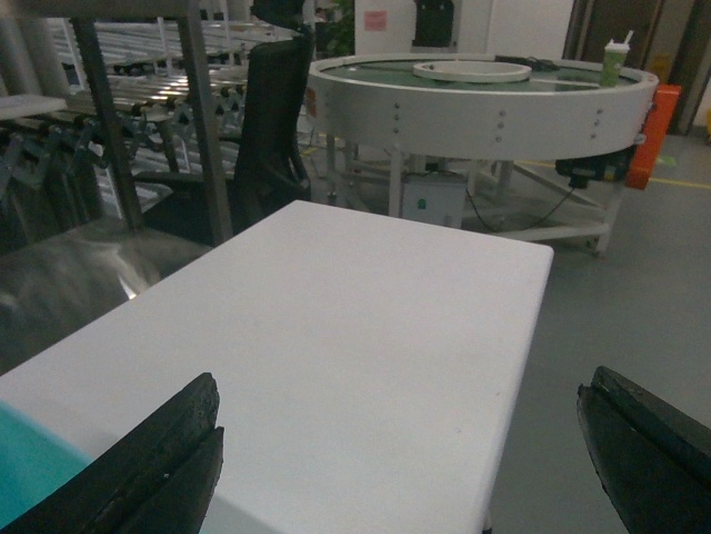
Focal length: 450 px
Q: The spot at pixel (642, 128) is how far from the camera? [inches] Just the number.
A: 75.0
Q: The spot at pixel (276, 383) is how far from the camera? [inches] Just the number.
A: 18.0
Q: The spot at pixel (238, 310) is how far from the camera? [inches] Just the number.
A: 22.4
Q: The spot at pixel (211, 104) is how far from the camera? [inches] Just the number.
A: 41.2
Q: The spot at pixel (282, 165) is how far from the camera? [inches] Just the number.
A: 60.1
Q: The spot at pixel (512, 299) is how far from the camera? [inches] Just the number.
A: 23.2
